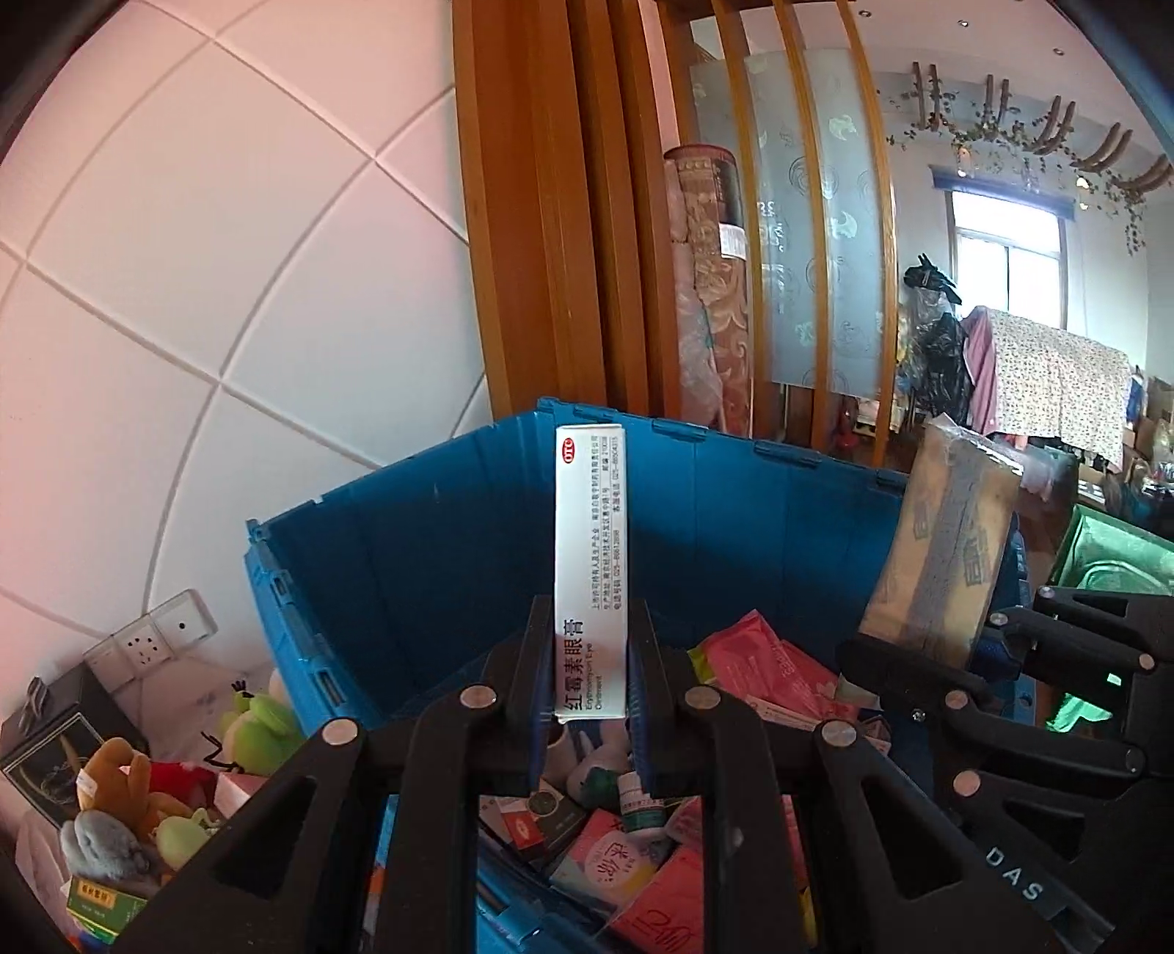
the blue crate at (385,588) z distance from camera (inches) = 18.4
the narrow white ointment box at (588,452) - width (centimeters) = 1.7
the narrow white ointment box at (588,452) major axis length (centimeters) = 7.2
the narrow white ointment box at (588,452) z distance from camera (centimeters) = 11.5
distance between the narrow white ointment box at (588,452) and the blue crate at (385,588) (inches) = 17.0
